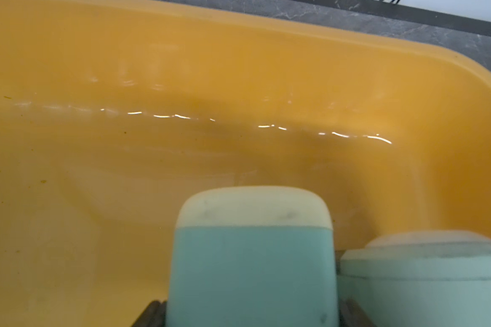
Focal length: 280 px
Q1. lateral/vertical alignment correction for the yellow box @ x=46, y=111
A1. 0.126 m left, 0.030 m up

Q2. How far is it, along the gripper's heading, from the fingertips to the yellow box?
A2. 0.104 m

